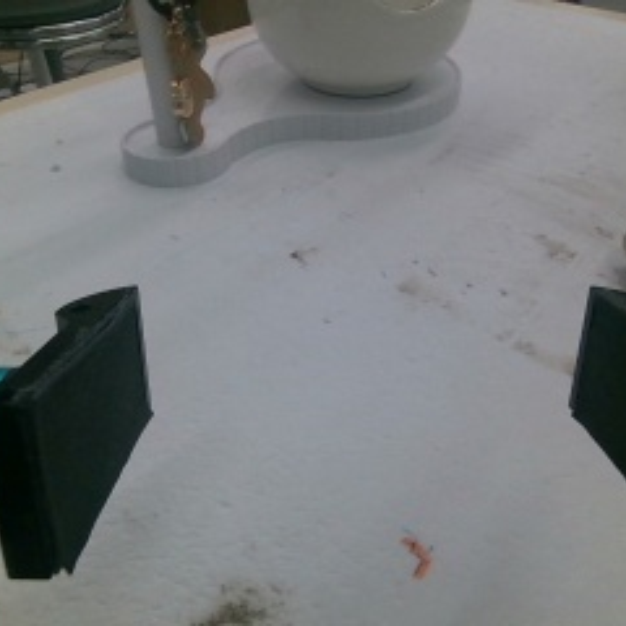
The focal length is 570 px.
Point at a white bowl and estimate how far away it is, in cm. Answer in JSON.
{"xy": [358, 45], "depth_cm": 31.0}
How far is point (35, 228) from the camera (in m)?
0.267
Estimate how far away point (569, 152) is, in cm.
32.8
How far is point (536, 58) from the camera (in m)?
0.454
